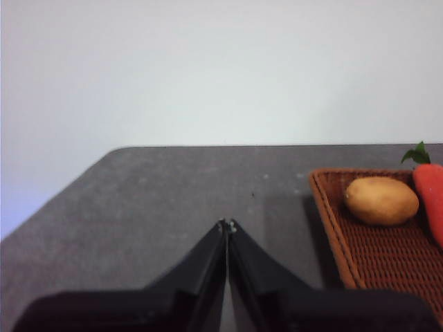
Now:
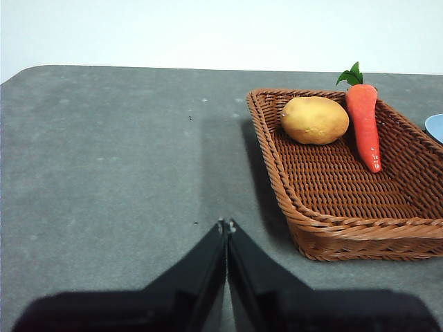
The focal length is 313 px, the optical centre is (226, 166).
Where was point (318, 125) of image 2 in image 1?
[385, 207]
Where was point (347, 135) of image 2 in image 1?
[419, 218]
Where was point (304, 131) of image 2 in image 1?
[370, 213]
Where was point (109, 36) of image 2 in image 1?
[182, 121]
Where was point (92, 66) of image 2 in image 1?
[166, 146]
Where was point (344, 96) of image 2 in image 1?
[411, 175]
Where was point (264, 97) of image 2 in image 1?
[326, 176]
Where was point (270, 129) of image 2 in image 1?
[334, 209]
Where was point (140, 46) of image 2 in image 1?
[208, 128]
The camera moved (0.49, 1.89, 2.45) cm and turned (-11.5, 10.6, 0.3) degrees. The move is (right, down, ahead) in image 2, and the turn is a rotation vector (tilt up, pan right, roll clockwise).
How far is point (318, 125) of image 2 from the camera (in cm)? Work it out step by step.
In image 1: (385, 207)
Lens distortion: small
Corrected for the turn = (385, 207) rotated by (11.5, -10.6, -0.3) degrees = (317, 142)
Parallax in y = 142 - 125 = 17 px
Pixels from centre = 142 - 166 = -24 px
Depth = (focal length · move down - pixels from centre · move ahead) / parallax = (313 · 1.89 - (-24) · 2.45) / 17 = (591.57 - (-58.8)) / 17 = 650.37 / 17 = 38.3 cm
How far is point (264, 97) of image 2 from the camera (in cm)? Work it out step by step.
In image 1: (326, 176)
Lens distortion: small
Corrected for the turn = (326, 176) rotated by (11.5, -10.6, -0.3) degrees = (266, 113)
Parallax in y = 113 - 97 = 16 px
Pixels from centre = 113 - 166 = -53 px
Depth = (focal length · move down - pixels from centre · move ahead) / parallax = (313 · 1.89 - (-53) · 2.45) / 16 = (591.57 - (-129.85)) / 16 = 721.42 / 16 = 45.1 cm
